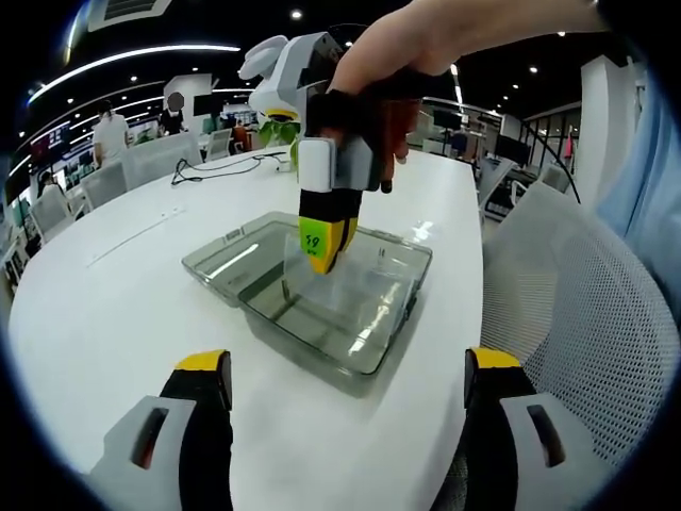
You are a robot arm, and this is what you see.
Could you check if the surface at (454, 116) is closer to the camera than 70 in? no
Find the distance between the surface at (446, 294) and the camera. Reply in plain English. Depth: 9.4 in.
is the surface at (306, 430) closer than 9.6 in to the camera yes
does the surface at (295, 408) sit further than 3 in away from the lens yes
Depth reading at the surface at (356, 81)? Reply in plain English. Maybe 3.9 in.
Estimate the distance from the camera to the surface at (369, 215). Reply in plain English. 16.1 in.
